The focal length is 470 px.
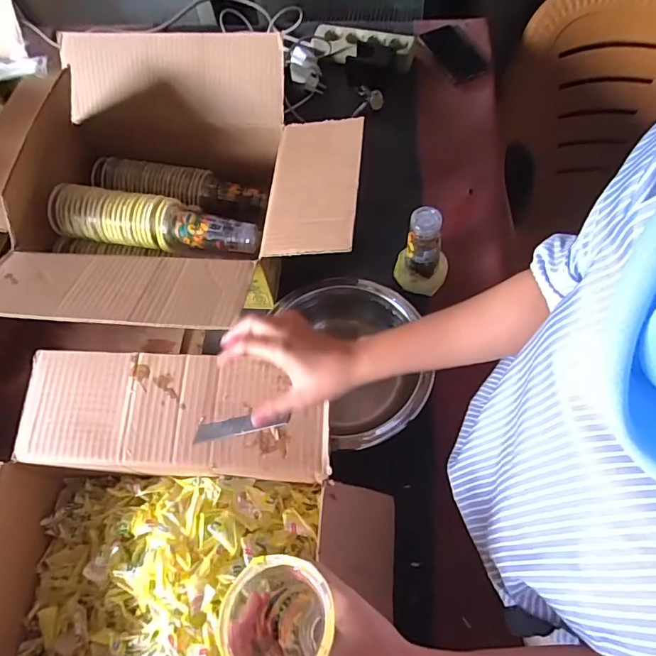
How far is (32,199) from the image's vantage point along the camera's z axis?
63.2 cm

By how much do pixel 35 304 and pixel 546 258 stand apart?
535mm

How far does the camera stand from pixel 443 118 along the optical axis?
859 mm

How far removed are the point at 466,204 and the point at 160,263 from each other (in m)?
0.478

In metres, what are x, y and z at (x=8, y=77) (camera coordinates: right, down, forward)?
(-0.524, -0.411, 0.775)

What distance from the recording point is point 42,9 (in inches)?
44.47

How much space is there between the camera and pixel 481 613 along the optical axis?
0.516 metres

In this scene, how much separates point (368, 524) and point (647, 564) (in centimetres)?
30.5

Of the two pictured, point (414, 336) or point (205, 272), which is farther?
point (205, 272)

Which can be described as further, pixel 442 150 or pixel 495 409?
pixel 442 150

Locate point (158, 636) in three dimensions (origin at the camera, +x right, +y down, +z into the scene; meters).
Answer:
(-0.162, 0.295, 0.452)

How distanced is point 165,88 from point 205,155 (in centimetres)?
10.7

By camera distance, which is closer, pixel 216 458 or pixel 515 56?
pixel 216 458

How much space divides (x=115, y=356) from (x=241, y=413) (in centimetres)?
15.7

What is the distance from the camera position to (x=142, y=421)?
0.496 metres

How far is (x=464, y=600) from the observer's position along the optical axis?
524 millimetres

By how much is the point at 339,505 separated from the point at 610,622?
0.267 meters

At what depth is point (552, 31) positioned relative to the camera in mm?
1013

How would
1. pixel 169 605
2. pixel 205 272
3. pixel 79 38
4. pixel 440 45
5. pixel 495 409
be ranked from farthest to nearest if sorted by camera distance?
pixel 440 45 > pixel 79 38 > pixel 205 272 > pixel 169 605 > pixel 495 409

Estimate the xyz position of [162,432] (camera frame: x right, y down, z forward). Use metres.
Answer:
(-0.171, 0.108, 0.490)

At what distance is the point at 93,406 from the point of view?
0.503 metres

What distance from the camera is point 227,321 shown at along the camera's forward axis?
517 mm

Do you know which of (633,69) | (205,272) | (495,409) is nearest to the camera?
(495,409)
